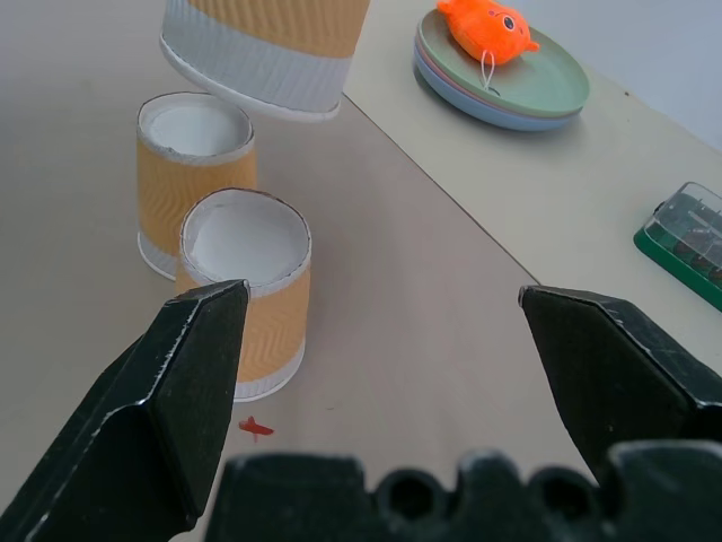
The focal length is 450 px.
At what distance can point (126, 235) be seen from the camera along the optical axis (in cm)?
26.4

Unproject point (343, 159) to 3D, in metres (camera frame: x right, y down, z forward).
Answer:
(-0.010, -0.091, 0.366)

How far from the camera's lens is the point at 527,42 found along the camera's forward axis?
18.81 inches

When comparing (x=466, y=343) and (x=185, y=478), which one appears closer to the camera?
(x=185, y=478)

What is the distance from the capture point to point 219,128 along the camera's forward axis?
227 mm

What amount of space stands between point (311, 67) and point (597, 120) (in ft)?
1.663

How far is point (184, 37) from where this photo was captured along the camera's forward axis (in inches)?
6.06

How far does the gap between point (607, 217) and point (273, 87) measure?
1.193 feet

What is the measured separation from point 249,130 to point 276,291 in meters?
0.098

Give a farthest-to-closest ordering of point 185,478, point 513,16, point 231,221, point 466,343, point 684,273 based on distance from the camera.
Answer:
point 513,16, point 684,273, point 466,343, point 231,221, point 185,478

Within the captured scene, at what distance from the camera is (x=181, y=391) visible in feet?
0.210

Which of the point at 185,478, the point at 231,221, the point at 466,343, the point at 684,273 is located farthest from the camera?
the point at 684,273

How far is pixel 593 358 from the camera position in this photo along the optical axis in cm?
7.4

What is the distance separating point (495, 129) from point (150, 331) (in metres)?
0.451

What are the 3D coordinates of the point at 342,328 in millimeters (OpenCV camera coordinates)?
(-8, 33, 260)

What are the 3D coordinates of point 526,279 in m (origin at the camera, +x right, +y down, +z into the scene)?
(0.127, 0.006, 0.329)

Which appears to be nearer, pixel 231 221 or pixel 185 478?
pixel 185 478

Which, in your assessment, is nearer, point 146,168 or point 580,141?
point 146,168

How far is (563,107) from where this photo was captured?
1.485 ft

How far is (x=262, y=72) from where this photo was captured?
15.3 centimetres

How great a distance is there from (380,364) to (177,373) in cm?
19.5

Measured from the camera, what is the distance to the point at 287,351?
216 millimetres

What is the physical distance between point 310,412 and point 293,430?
0.013 m
